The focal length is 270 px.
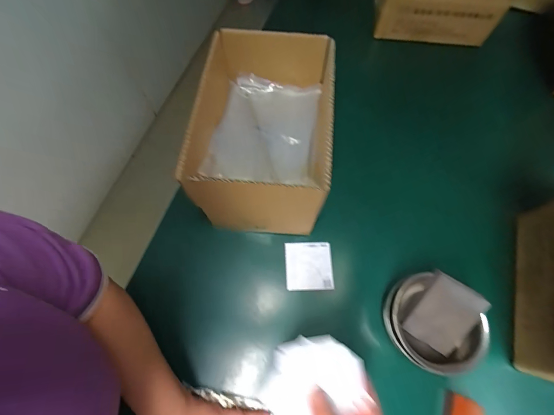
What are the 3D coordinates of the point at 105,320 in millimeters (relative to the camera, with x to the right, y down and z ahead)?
(-188, 124, 301)

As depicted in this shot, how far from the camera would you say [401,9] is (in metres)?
0.600

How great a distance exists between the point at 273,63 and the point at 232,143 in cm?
16.6

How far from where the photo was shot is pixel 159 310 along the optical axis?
2.569ft

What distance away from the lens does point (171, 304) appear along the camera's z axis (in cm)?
78.4

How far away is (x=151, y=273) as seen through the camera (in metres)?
0.750

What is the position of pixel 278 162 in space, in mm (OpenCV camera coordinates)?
(1, -77, 465)

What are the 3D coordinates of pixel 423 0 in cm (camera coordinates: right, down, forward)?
(30.7, -43.4, 57.5)

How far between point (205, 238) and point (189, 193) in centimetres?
37.4

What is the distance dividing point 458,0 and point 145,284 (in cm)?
98.6

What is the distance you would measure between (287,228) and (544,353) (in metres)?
0.390

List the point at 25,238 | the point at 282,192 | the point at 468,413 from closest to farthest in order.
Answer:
the point at 25,238 < the point at 282,192 < the point at 468,413

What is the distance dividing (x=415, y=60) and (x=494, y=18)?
0.562 feet

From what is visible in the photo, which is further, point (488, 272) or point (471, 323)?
point (488, 272)

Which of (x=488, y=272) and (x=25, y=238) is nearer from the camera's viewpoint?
(x=25, y=238)

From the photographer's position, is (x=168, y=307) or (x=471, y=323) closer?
(x=471, y=323)

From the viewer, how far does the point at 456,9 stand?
0.574 m

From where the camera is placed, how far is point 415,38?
26.60 inches

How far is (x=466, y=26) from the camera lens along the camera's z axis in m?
0.603

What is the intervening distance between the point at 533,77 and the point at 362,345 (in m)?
0.731

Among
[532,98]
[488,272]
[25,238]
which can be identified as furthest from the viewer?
[532,98]

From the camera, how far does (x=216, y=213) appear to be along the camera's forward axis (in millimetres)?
435

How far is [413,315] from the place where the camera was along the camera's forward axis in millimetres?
386
